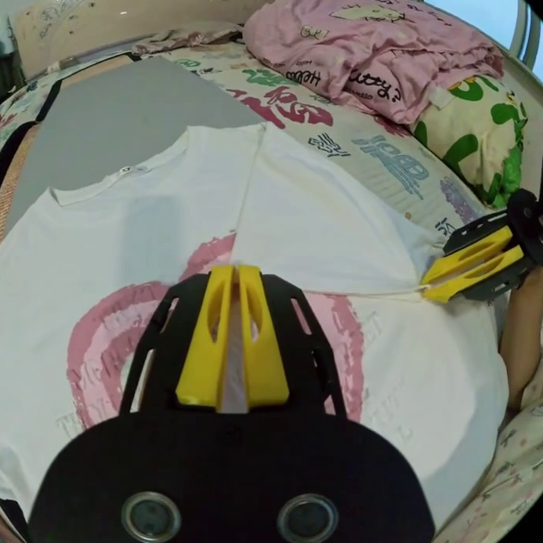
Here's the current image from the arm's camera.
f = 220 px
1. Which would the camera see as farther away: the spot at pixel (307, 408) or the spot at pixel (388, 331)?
The spot at pixel (388, 331).
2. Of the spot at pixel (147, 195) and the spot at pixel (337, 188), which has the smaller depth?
The spot at pixel (147, 195).
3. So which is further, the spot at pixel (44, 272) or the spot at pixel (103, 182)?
The spot at pixel (103, 182).
